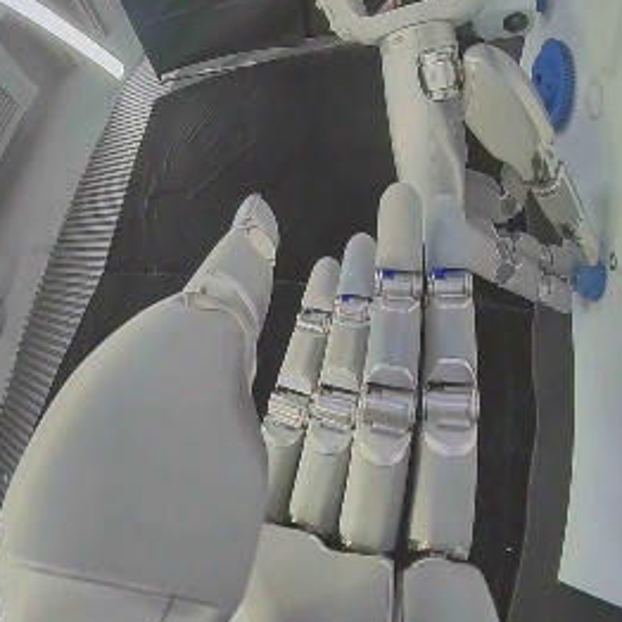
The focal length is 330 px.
Depth of the surface at <499, 511> from the viewer? Give it in m. Reply in plain English. The surface at <499, 511> sits about 0.573 m away.
How far does the surface at <499, 511> sit from the surface at <217, 86>? Give it in m. Reply in plain English. 1.447 m
Could you figure out which of the surface at <354, 217> and the surface at <17, 39> is farther away? Reply in plain English. Probably the surface at <17, 39>.
How far back from the lens is the surface at <148, 179>? Give it in m. Reply in plain English. 1.114 m.
Compute the depth of the surface at <3, 400> in camera coordinates. Give it in m. Reply in plain English. I'd estimate 0.926 m.
